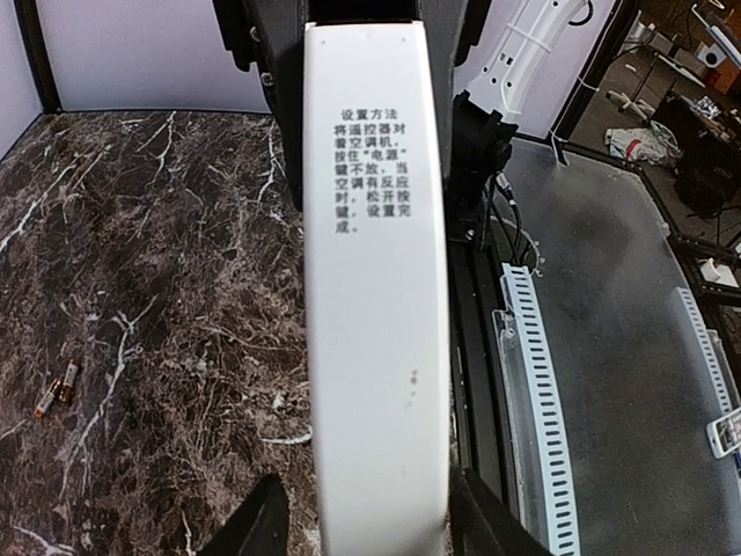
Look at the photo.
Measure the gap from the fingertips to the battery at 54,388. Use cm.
36.3 centimeters

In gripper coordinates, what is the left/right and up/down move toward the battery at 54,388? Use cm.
29.8 centimeters to the left, 12.8 centimeters down

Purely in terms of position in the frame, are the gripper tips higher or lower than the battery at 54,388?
lower

